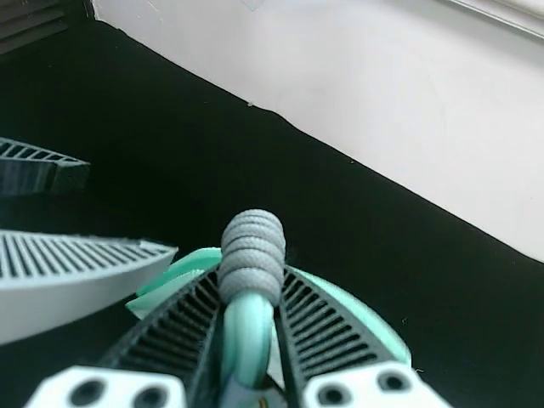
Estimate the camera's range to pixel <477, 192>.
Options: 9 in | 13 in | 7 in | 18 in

18 in

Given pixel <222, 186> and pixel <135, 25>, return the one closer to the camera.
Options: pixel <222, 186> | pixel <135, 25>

pixel <222, 186>

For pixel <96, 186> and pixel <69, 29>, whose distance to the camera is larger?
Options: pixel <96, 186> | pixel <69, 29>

pixel <69, 29>

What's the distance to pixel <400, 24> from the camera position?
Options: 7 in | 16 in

16 in

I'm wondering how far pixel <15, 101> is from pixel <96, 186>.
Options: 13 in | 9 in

9 in

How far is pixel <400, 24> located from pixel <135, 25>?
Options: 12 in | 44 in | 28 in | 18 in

18 in

